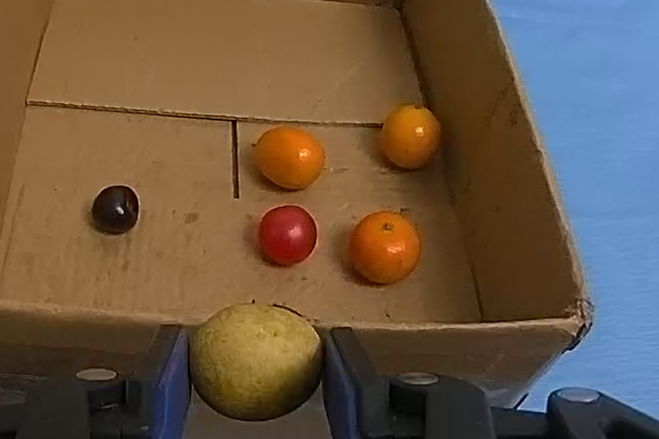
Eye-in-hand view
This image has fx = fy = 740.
Operator: If the yellow-green fruit @ <254, 354> and the small round fruit @ <386, 247> got mixed up and traded places, where would the small round fruit @ <386, 247> sit relative to the yellow-green fruit @ <254, 354> afterward, left or right?
Robot: left
Operator: If objects are stored in an array ordered by image column, with index 0 at the left, which gets the last index: the small dark fruit @ <117, 207> or the small round fruit @ <386, 247>?
Robot: the small round fruit
Operator: If the yellow-green fruit @ <254, 354> were pulled directly toward the small dark fruit @ <117, 207>, would it move to the left or right in the image?
Robot: left
